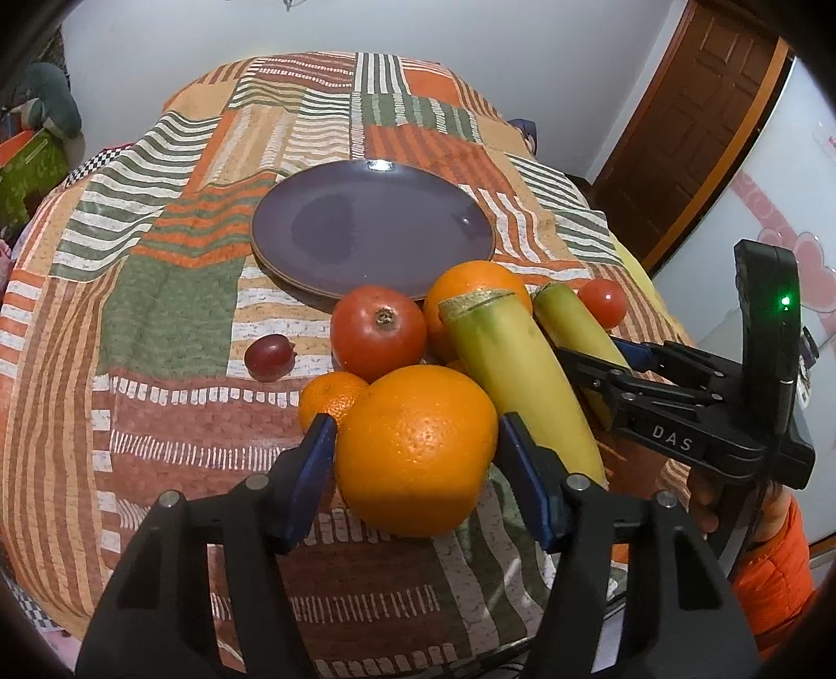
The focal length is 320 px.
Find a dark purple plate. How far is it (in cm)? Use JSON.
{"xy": [338, 227], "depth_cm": 23.7}
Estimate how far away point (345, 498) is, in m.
0.099
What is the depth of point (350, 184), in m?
0.268
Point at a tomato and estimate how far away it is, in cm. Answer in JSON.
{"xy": [379, 328], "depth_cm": 14.6}
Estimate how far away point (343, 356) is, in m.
0.150
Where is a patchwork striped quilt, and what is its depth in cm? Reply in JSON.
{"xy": [143, 369], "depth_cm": 13.1}
